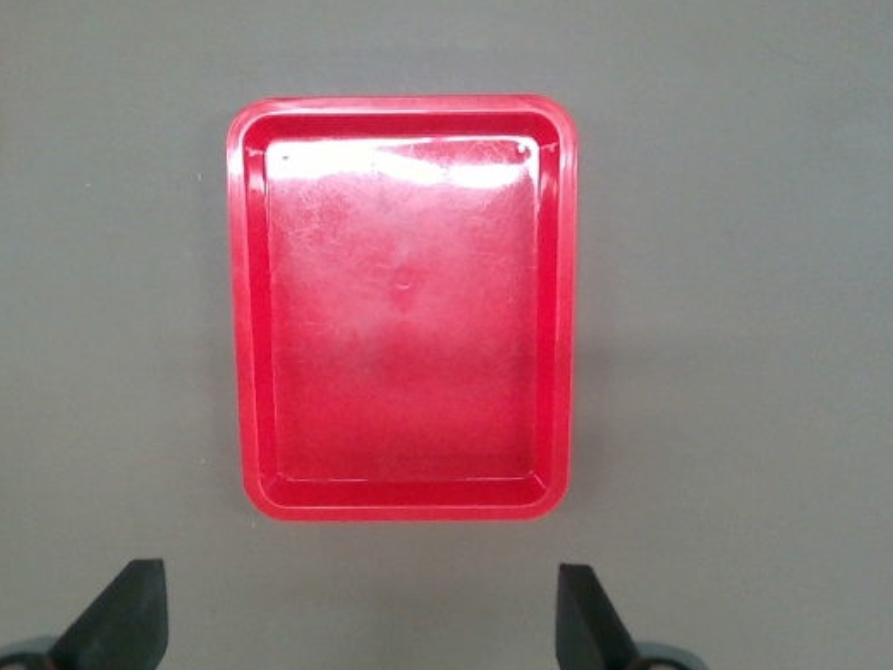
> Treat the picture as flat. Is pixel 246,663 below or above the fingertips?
Below
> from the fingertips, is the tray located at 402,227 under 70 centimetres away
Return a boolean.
True
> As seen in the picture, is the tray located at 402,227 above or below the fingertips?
Above
